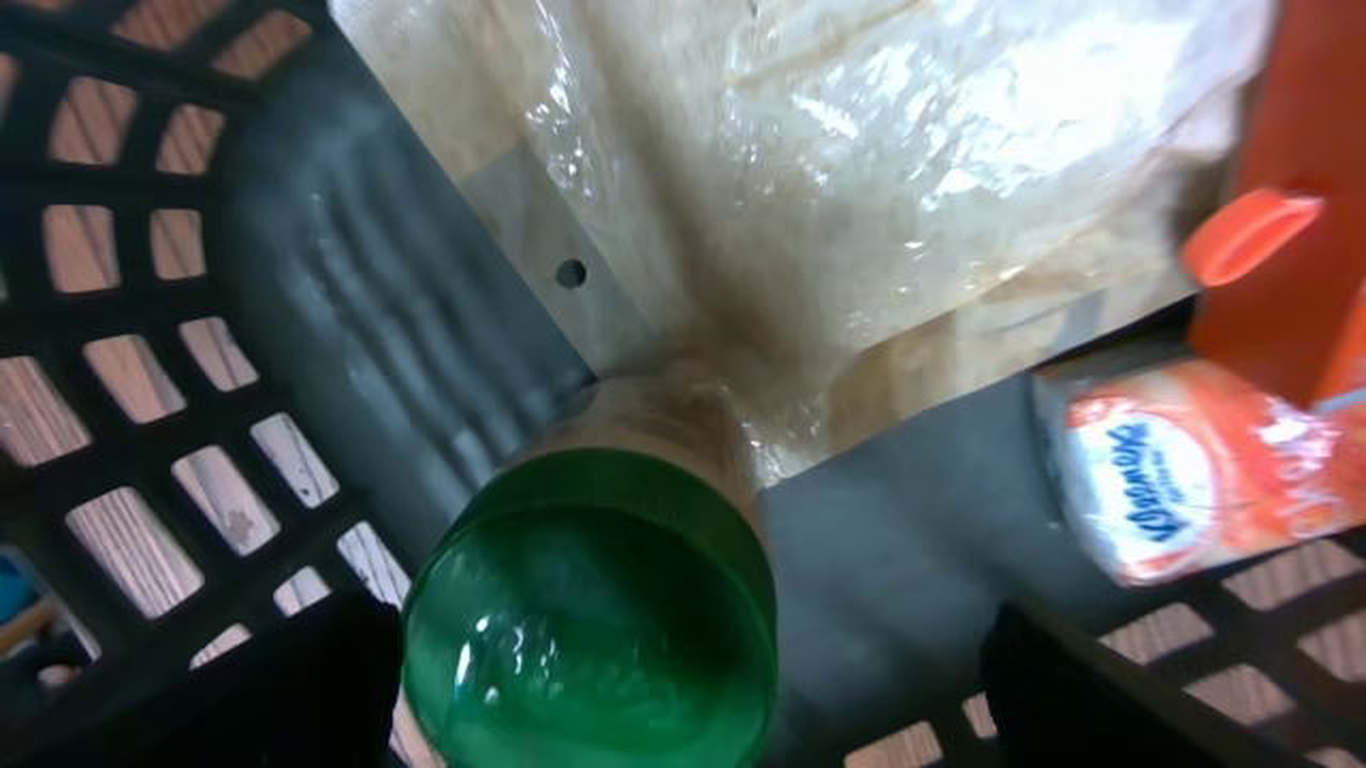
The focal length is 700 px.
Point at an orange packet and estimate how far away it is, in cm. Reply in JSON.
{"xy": [1211, 476], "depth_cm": 15.4}
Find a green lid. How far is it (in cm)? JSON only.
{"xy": [590, 619], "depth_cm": 11.0}
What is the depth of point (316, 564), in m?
0.166
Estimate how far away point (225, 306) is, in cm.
17.5
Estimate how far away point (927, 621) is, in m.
0.201
